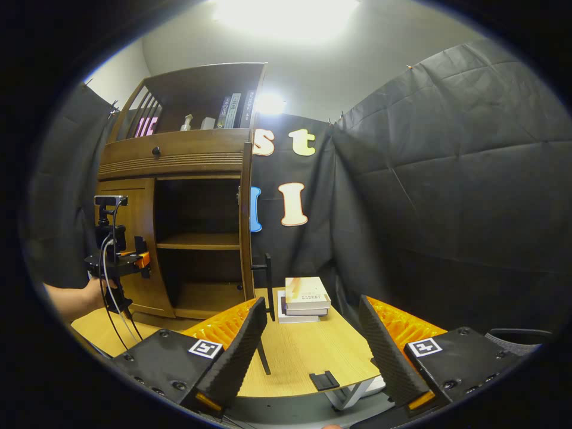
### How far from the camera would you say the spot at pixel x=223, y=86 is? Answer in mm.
I'd estimate 655 mm.

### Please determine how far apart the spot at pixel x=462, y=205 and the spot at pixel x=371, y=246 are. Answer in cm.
approx 54.9 cm

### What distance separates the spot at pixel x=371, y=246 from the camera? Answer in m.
Roughly 0.863 m.

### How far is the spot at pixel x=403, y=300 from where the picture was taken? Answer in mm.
Roughly 603 mm from the viewpoint.

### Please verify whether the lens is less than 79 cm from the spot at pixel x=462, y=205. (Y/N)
Y

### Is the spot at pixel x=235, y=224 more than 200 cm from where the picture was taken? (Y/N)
N

